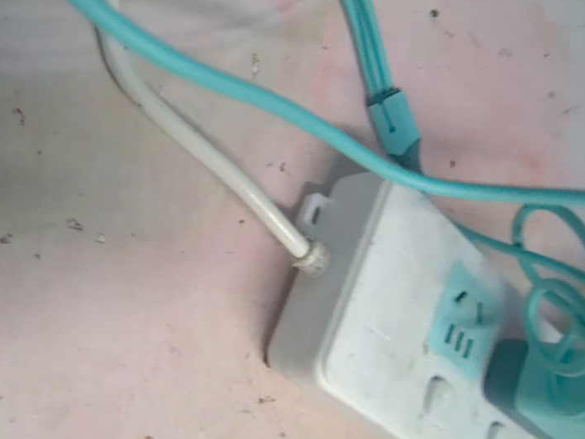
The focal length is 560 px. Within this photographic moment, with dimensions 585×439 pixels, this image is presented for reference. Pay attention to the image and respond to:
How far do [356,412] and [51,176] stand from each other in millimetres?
124

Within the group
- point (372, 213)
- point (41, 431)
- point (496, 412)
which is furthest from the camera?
point (496, 412)

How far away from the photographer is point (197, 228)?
0.18 metres

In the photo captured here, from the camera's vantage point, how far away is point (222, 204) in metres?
0.19

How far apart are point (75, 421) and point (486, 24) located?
252 millimetres

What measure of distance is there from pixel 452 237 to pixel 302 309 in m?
0.07

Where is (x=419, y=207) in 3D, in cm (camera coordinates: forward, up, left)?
(21.1, 0.3, -4.2)

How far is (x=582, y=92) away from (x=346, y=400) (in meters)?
0.25

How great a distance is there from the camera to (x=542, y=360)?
224 mm

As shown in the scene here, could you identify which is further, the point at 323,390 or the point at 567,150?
the point at 567,150

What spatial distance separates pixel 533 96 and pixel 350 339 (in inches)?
7.65

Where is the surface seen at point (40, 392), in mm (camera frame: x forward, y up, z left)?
(148, -47, 72)

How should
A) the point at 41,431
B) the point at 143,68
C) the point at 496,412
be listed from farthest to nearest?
1. the point at 496,412
2. the point at 143,68
3. the point at 41,431

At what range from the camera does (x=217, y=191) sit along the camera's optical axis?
0.621 ft

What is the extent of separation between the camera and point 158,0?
175 millimetres

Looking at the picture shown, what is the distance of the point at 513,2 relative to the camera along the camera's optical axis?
0.31m

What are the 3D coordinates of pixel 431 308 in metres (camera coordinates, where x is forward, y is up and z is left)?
(0.215, -0.031, -0.047)

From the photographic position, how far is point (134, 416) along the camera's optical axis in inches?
6.56

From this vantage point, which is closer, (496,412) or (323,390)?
(323,390)

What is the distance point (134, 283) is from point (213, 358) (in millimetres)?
39

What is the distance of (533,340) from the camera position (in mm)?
233

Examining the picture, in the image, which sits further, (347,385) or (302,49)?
(302,49)

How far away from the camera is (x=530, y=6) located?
0.32 m
